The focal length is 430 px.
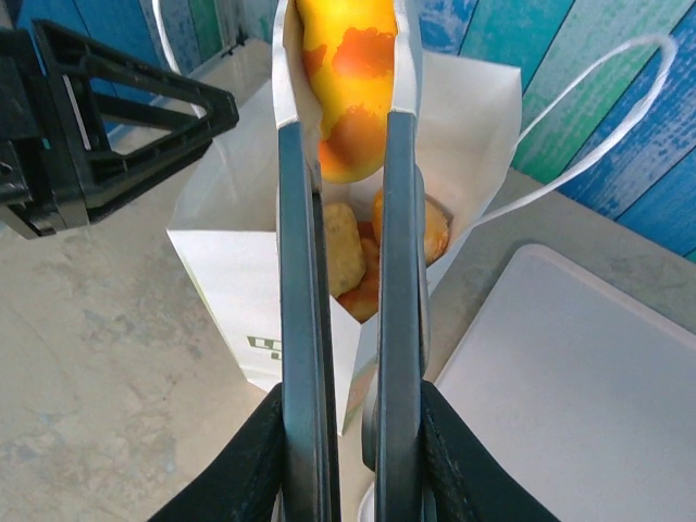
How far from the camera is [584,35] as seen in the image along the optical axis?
17.50 inches

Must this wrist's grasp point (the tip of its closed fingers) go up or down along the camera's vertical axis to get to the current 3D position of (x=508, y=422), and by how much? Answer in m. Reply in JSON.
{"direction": "down", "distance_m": 0.130}

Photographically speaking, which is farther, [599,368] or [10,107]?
[599,368]

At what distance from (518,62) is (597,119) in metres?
0.114

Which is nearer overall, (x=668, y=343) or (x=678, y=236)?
(x=668, y=343)

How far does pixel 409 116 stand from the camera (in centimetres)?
9.7

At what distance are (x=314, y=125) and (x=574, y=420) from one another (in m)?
0.436

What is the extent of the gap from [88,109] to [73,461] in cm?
34.9

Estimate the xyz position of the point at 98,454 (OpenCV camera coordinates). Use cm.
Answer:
(-22.5, 17.6, 38.0)

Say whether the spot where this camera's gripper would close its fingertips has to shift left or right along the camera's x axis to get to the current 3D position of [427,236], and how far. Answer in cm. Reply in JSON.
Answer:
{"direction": "right", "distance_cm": 6.2}

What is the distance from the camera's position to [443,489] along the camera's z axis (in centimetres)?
6.4

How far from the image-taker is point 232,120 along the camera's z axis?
207 mm

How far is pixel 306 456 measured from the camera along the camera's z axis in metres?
0.073

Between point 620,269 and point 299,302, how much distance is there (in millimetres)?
557

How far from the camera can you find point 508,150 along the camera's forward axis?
0.238 metres

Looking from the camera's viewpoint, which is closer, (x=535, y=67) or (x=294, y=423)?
(x=294, y=423)

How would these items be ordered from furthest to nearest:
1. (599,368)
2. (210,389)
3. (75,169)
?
(599,368) > (210,389) > (75,169)

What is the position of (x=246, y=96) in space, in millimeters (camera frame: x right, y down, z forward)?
(-147, -234, 611)

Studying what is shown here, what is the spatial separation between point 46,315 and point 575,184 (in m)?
0.653

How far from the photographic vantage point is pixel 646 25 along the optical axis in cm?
41.0

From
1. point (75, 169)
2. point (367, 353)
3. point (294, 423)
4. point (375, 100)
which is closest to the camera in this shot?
point (294, 423)

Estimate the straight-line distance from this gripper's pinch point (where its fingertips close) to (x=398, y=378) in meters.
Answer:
0.023

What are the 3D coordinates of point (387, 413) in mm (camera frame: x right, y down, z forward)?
(7, 28, 75)

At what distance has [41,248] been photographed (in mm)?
473

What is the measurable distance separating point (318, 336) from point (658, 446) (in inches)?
19.38

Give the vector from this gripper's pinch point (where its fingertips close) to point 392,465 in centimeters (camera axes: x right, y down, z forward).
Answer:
(0.6, 0.3, -2.3)

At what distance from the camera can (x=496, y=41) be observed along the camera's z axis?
0.500 metres
